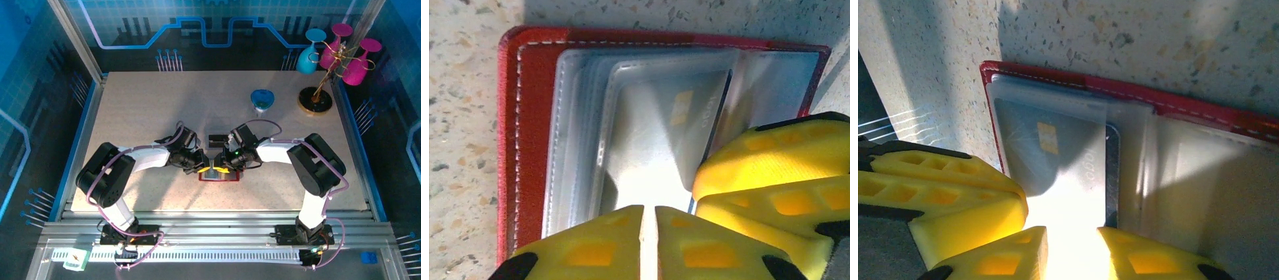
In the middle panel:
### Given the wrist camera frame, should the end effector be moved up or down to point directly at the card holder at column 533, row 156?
up

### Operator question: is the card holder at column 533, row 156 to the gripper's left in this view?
yes

